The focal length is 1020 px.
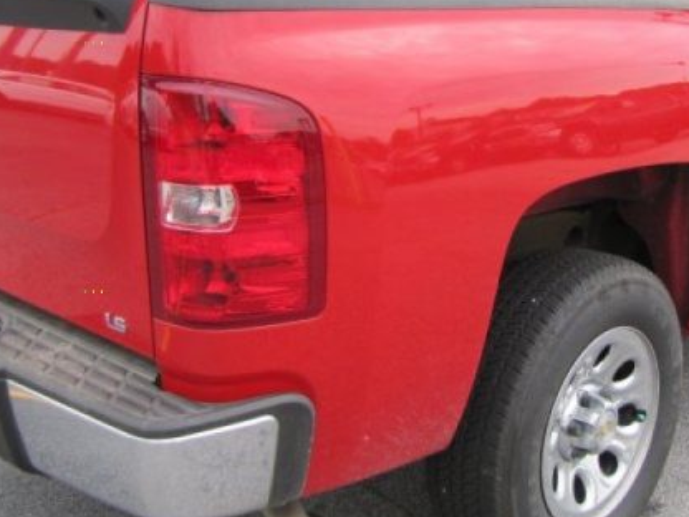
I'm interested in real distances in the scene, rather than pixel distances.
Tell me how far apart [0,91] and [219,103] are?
2.18 feet

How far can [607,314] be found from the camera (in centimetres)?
254

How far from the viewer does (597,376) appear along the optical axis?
2.70 metres

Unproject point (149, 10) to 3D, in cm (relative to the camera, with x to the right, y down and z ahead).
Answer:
(-35, -45, 186)

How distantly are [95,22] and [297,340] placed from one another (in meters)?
0.72

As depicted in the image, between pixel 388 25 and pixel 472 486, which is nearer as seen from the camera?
pixel 388 25

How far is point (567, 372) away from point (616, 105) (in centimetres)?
67

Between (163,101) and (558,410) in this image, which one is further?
(558,410)

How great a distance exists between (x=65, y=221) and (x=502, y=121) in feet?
3.07

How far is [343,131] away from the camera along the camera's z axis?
1.90 meters

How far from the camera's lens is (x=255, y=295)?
75.1 inches

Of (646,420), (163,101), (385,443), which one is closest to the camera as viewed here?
(163,101)

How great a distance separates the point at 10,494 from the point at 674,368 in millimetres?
2010

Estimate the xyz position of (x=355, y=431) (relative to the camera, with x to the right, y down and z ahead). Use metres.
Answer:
(0.02, 0.36, 2.12)

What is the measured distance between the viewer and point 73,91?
203 cm

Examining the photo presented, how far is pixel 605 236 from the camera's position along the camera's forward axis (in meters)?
3.19

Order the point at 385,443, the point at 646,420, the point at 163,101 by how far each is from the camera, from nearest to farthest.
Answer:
the point at 163,101 < the point at 385,443 < the point at 646,420

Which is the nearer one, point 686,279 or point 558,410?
point 558,410

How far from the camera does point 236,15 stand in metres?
1.82

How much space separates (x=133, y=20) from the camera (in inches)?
74.4

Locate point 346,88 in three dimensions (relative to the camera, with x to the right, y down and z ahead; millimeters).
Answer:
(5, -322, 1916)

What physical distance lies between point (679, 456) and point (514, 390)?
1315 mm

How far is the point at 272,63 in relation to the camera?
6.05ft
